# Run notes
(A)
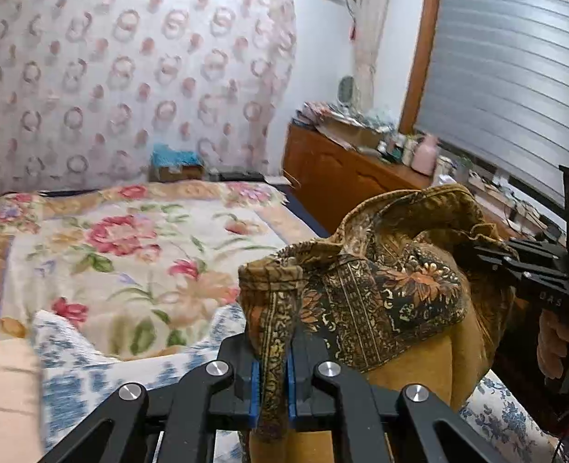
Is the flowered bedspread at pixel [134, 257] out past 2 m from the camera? No
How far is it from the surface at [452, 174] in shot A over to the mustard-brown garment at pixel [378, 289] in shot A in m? 1.61
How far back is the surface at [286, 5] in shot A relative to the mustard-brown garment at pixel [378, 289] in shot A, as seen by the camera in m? 1.44
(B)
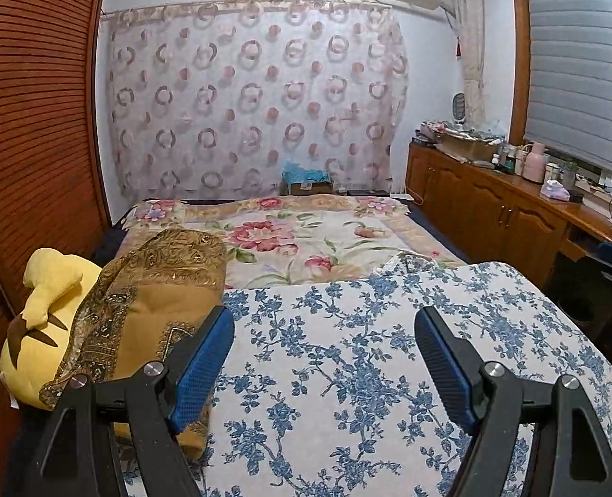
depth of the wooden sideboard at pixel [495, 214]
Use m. 1.36
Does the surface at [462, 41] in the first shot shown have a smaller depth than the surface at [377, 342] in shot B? No
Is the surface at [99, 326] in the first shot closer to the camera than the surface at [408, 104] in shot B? Yes
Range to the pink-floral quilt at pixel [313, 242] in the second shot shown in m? 1.11
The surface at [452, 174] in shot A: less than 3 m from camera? Yes
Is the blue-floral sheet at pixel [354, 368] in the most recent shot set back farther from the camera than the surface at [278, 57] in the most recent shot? No
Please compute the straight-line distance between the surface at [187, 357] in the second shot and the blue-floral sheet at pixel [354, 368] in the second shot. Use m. 0.25
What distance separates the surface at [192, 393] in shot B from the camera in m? 0.07
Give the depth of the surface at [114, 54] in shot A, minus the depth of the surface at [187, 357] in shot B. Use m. 1.19
